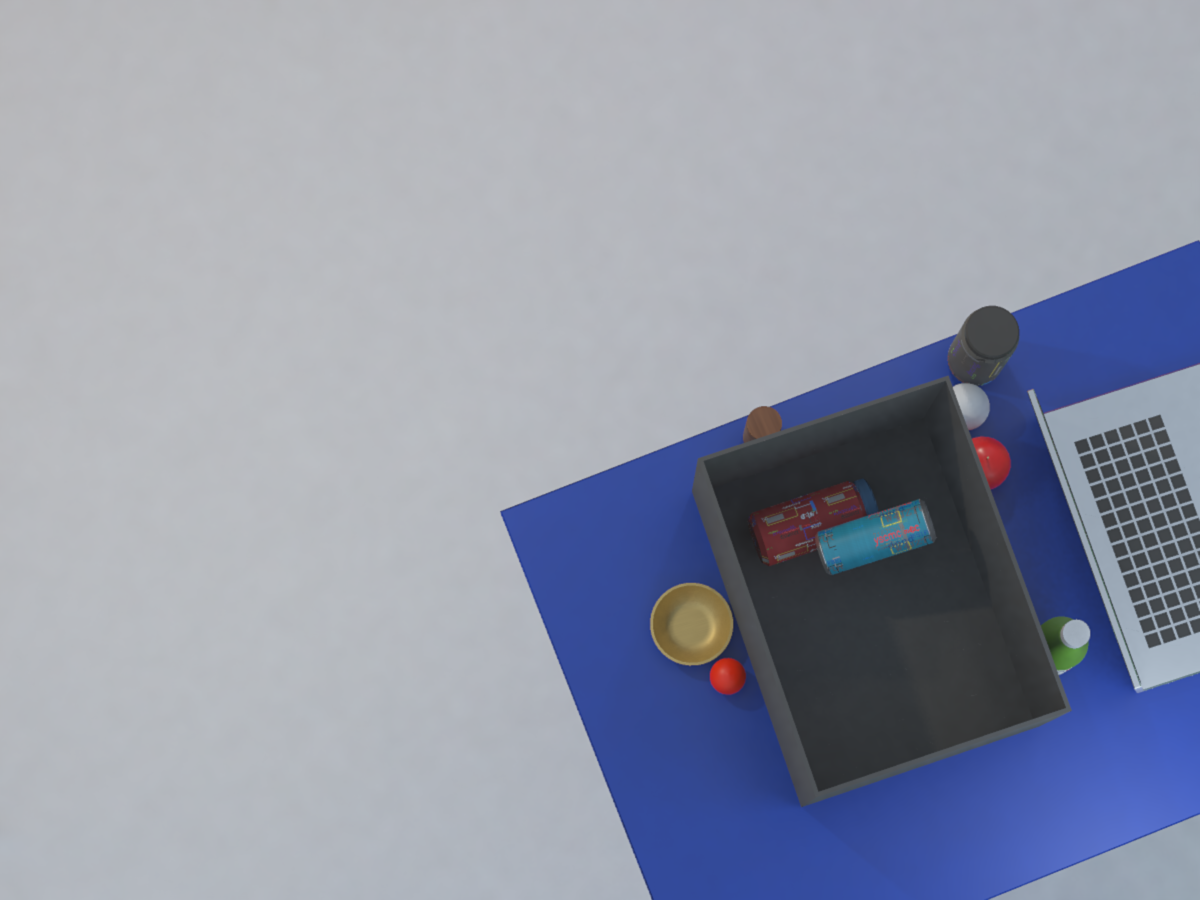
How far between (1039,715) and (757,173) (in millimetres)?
1341

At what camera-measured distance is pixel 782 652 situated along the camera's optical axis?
310.2 centimetres

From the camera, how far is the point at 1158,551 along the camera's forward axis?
10.212ft

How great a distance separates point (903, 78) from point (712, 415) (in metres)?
0.630

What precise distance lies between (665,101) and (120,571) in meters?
1.133

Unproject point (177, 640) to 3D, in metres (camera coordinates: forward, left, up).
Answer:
(3.985, 0.648, -0.292)

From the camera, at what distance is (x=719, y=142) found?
4128 mm

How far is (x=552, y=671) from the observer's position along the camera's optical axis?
13.039ft

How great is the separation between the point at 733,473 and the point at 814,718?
30.7cm

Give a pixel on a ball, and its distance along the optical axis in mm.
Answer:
(727, 676), 3057 mm

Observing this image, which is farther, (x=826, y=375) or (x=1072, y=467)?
(x=826, y=375)

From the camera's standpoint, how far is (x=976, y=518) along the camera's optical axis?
3027 mm

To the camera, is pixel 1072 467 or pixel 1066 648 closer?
pixel 1066 648

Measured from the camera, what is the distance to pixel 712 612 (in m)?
3.107

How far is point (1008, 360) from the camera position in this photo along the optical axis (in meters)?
3.170

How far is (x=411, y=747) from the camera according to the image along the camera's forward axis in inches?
155.65

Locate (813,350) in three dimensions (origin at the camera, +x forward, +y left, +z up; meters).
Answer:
(4.065, -0.334, 0.156)

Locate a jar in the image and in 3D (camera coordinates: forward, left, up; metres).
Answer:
[983,345], at (3.017, -0.446, 0.121)

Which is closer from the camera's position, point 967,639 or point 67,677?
point 967,639
